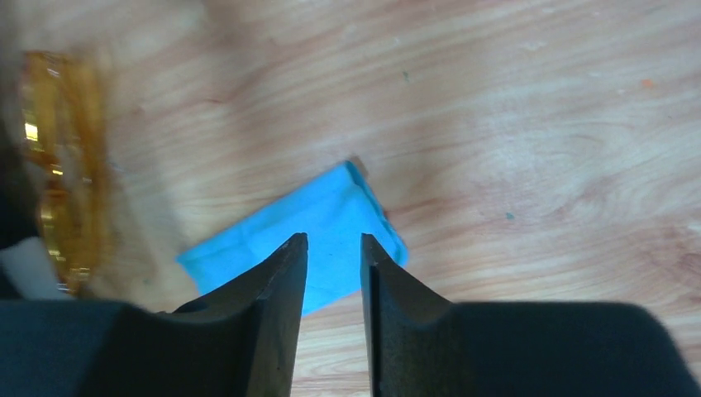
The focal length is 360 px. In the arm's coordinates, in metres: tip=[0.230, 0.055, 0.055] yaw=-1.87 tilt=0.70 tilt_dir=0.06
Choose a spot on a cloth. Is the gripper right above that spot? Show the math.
Cloth: pixel (330, 207)
Where the gripper would land: (358, 217)
Offset right in the image ~ -0.015 m
Offset up in the image ~ 0.004 m
Image right, in the arm's axes = (cos(yaw), sin(yaw)) = (cos(-1.87), sin(-1.87)) = (-0.295, -0.956)
Image up, in the arm's axes = (-sin(yaw), cos(yaw)) = (0.956, -0.295)
Move = offset right * image right + offset up * image up = -0.015 * (-0.295, -0.956) + 0.004 * (0.956, -0.295) = (0.008, 0.013) m
New position = tip + move = (0.230, 0.055) + (0.008, 0.013) = (0.238, 0.068) m
Length of the move = sqrt(0.008**2 + 0.013**2) = 0.015 m
Lined up (within 0.02 m)? 0.015 < 0.02, so yes
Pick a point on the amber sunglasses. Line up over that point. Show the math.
Amber sunglasses: pixel (62, 165)
Where the gripper would land: (358, 217)
Offset right in the image ~ -0.192 m
Offset up in the image ~ 0.021 m
Image right, in the arm's axes = (cos(yaw), sin(yaw)) = (cos(-1.87), sin(-1.87)) = (-0.295, -0.956)
Image up, in the arm's axes = (-sin(yaw), cos(yaw)) = (0.956, -0.295)
Move = offset right * image right + offset up * image up = -0.192 * (-0.295, -0.956) + 0.021 * (0.956, -0.295) = (0.077, 0.177) m
New position = tip + move = (0.230, 0.055) + (0.077, 0.177) = (0.307, 0.232) m
Length of the move = sqrt(0.077**2 + 0.177**2) = 0.193 m
Lined up already (within 0.02 m)? 0.193 >= 0.02, so no
